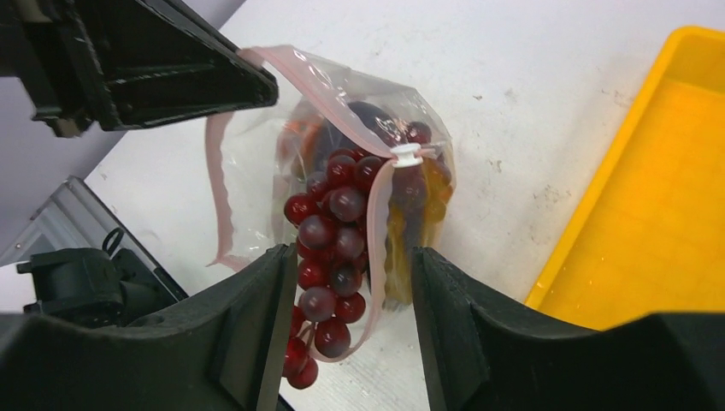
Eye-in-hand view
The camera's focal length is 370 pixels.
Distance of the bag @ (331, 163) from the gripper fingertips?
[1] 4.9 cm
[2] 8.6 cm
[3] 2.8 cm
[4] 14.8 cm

2

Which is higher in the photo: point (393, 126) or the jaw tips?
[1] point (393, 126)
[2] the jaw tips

1

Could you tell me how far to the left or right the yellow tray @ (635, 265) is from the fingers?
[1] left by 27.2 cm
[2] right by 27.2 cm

2

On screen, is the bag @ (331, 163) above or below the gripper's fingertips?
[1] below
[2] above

2

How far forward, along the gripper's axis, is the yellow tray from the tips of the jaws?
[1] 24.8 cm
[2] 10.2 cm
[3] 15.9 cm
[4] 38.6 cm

2

